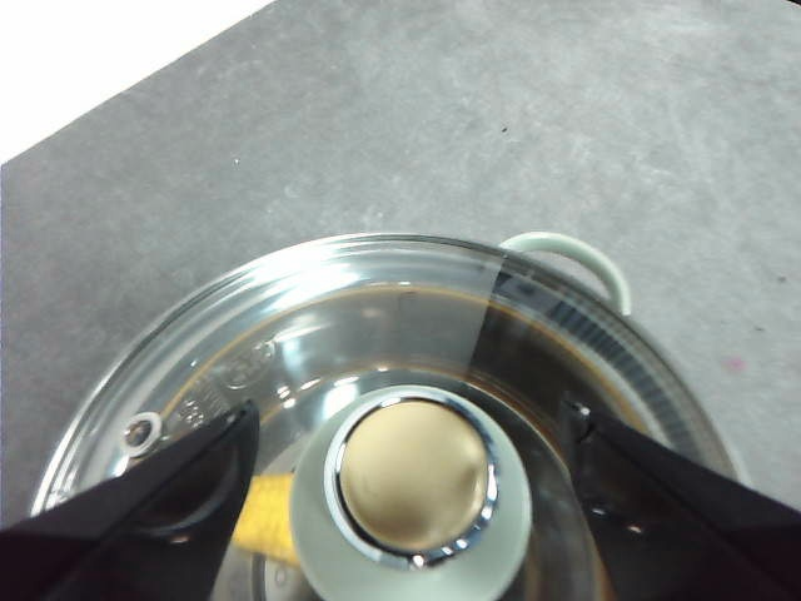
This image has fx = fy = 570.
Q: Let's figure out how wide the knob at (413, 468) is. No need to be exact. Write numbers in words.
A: Thirty-nine millimetres
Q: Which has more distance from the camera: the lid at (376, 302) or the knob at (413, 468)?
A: The lid
